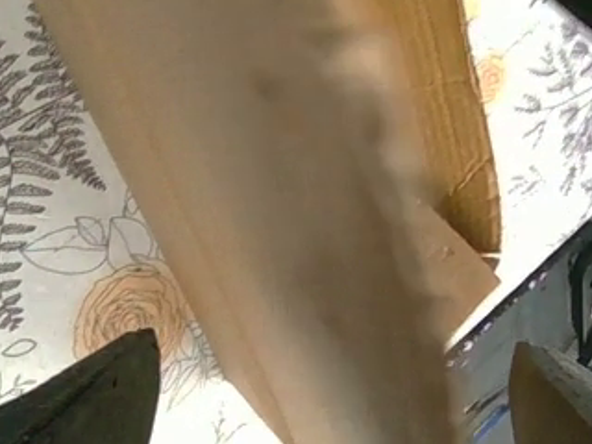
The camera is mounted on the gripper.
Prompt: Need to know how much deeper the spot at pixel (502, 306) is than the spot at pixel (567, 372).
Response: 27.7 centimetres

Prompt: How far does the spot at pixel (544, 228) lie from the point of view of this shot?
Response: 40.9 centimetres

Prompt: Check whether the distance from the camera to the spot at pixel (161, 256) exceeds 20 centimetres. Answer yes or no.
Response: Yes

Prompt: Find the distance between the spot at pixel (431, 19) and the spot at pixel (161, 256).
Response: 11.1 centimetres

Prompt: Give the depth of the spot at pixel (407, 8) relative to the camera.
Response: 24.9 centimetres

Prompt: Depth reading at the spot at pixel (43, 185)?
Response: 21.7 centimetres

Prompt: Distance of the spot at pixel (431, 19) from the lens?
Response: 24.7 centimetres

